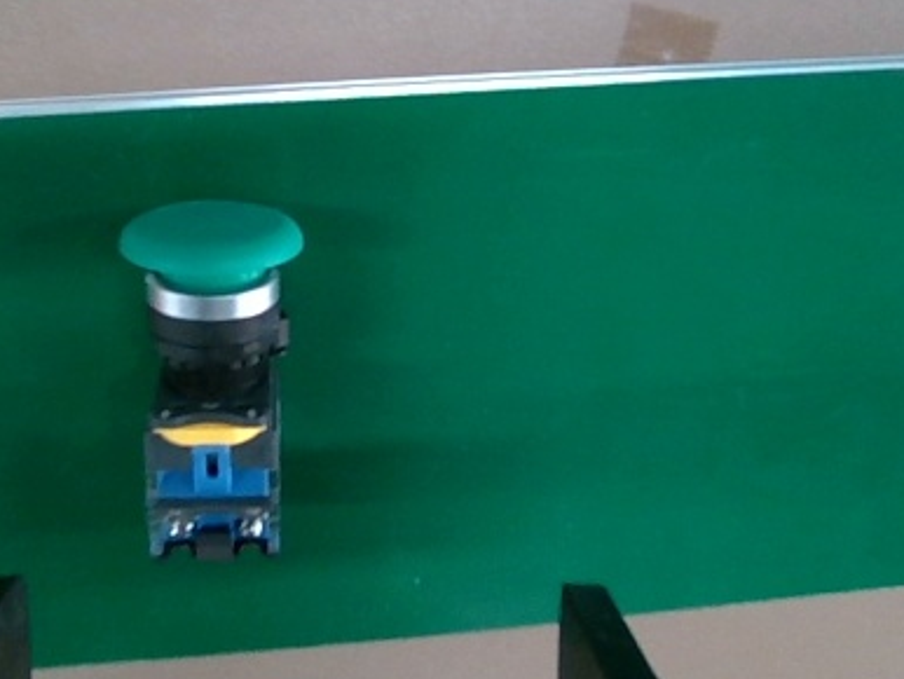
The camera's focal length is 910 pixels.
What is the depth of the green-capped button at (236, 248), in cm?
19.2
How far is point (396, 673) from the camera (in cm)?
33.8
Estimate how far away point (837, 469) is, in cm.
24.4
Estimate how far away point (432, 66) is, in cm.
27.6
